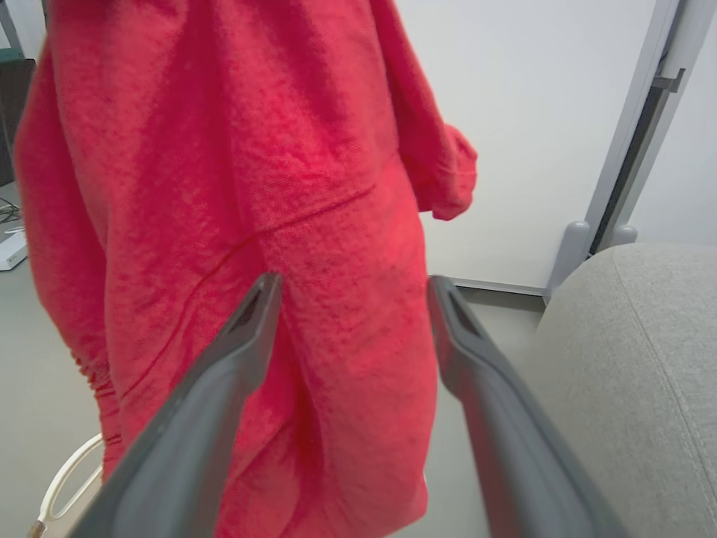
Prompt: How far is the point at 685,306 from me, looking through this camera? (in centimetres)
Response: About 30.5 centimetres.

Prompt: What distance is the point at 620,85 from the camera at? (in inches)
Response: About 21.0 inches.

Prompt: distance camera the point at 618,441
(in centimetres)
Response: About 26.5 centimetres.

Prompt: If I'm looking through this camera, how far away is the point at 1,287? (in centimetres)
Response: About 92.0 centimetres.

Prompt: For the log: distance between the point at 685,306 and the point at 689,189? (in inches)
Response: About 16.9 inches.

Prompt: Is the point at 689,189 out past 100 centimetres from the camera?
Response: No.

